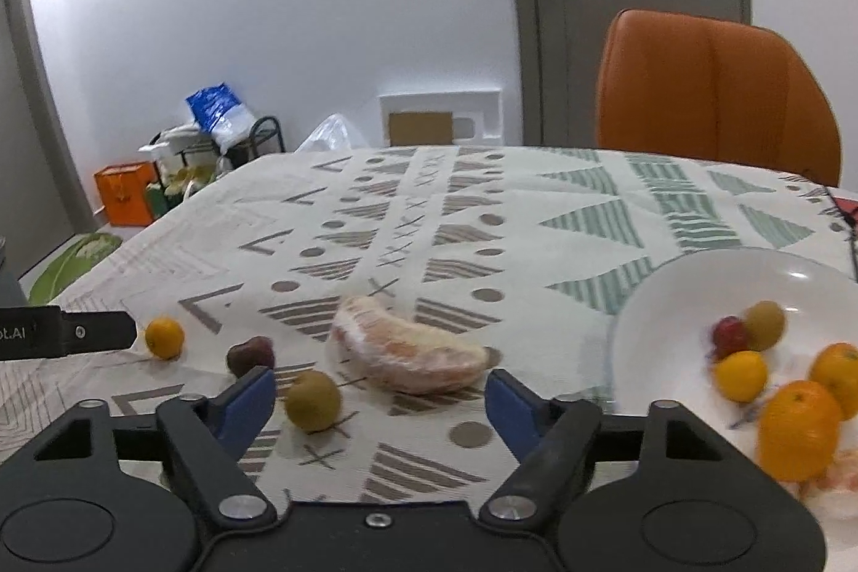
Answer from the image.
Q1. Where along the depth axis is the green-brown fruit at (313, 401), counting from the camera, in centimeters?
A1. About 19 centimeters

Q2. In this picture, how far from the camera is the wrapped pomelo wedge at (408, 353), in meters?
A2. About 0.21 meters

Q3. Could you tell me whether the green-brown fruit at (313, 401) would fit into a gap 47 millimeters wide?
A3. Yes

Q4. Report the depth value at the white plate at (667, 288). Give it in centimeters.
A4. About 19 centimeters

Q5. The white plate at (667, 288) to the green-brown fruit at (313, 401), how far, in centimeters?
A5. About 18 centimeters

